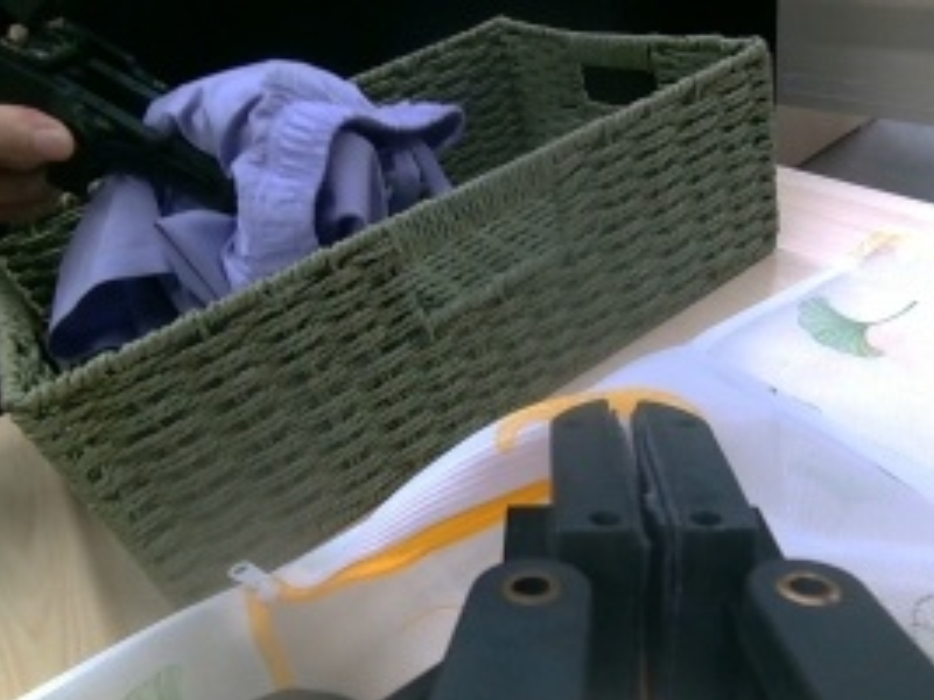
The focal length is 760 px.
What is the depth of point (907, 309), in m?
0.383
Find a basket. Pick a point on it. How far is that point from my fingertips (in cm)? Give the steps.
Where the fingertips would meet: pixel (615, 463), depth ≈ 11.2 cm
Basket: pixel (232, 432), depth ≈ 30.4 cm
Ahead = object depth − fingertip depth = 30.4 − 11.2 = 19.2 cm
Right of the fingertips ≈ -13.8 cm
Down from the fingertips ≈ -0.1 cm
Total distance = √(ahead² + right² + down²) = √(19.2² + (-13.8)² + (-0.1)²) = 23.6 cm
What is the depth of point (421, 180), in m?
0.390
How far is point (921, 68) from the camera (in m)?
1.352
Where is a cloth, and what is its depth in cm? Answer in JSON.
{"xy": [327, 155], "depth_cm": 33.7}
